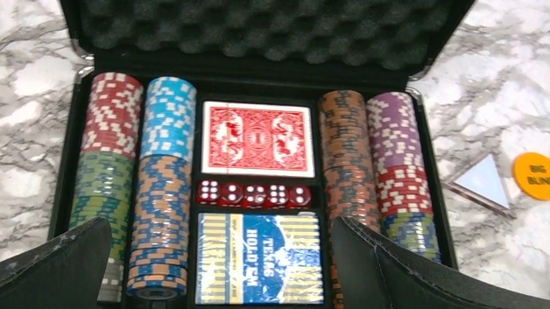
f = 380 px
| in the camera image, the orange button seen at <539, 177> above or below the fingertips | above |
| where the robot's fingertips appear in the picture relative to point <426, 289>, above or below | above |
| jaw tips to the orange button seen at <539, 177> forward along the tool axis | 15 centimetres |
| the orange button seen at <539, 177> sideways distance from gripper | 29 centimetres to the right |
